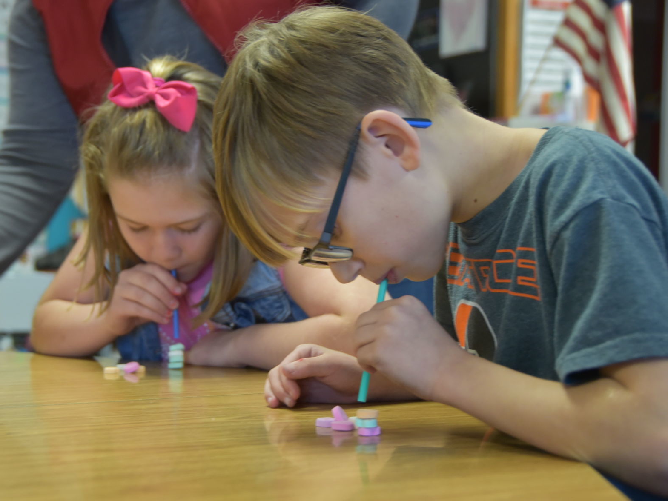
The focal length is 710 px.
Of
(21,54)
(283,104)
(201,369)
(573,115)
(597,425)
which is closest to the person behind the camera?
(597,425)

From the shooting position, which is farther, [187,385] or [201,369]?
[201,369]

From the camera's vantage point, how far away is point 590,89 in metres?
3.21

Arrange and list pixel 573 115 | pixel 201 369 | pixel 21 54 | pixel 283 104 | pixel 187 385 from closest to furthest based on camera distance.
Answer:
pixel 283 104, pixel 187 385, pixel 201 369, pixel 21 54, pixel 573 115

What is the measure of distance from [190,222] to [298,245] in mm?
443

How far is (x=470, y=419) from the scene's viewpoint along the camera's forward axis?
79 centimetres

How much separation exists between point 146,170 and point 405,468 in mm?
820

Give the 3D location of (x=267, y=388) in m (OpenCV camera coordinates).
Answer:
(-0.08, 0.18, 0.90)

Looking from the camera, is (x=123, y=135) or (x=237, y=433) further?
(x=123, y=135)

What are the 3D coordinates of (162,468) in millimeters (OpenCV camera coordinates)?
(-142, 182, 587)

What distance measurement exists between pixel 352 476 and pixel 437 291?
593mm

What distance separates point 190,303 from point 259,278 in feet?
0.57

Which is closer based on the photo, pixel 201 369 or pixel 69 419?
pixel 69 419

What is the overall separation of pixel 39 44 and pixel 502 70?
96.8 inches

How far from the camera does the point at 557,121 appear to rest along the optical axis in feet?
10.2

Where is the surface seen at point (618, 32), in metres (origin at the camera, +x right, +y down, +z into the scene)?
(1.22, -0.94, 3.08)

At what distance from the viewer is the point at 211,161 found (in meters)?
1.26

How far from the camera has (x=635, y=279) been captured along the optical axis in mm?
621

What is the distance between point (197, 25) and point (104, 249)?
20.1 inches

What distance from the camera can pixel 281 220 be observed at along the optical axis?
826mm

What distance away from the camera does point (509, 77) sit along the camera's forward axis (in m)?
3.49

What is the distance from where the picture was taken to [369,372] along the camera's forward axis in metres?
0.83

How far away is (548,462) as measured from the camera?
24.0 inches
